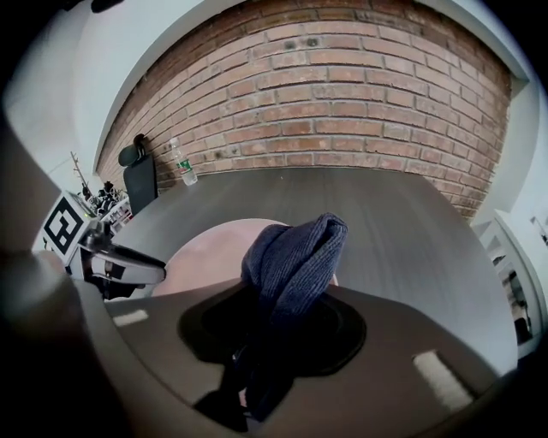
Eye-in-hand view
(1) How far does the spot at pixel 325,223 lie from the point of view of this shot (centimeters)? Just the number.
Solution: 7.6
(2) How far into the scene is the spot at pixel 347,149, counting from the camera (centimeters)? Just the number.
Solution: 39.8
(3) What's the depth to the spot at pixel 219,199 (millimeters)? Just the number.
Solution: 385
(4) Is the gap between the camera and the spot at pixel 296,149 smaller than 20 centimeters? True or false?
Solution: False.
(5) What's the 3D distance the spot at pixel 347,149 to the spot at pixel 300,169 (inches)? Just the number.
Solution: 7.4
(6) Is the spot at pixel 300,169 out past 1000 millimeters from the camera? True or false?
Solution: False.
